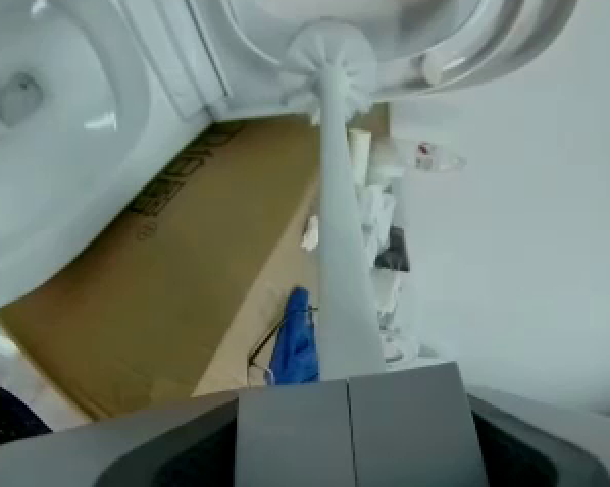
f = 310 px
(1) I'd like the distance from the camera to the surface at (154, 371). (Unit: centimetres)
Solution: Roughly 32.1 cm.
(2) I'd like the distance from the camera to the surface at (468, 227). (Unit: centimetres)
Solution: Roughly 83.1 cm.
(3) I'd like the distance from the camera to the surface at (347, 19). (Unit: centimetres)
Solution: Roughly 41.4 cm.
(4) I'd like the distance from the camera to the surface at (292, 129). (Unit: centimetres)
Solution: Roughly 56.2 cm.
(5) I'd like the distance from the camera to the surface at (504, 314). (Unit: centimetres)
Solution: Roughly 109.4 cm.
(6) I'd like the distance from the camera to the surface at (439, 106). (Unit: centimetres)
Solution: Roughly 59.7 cm.
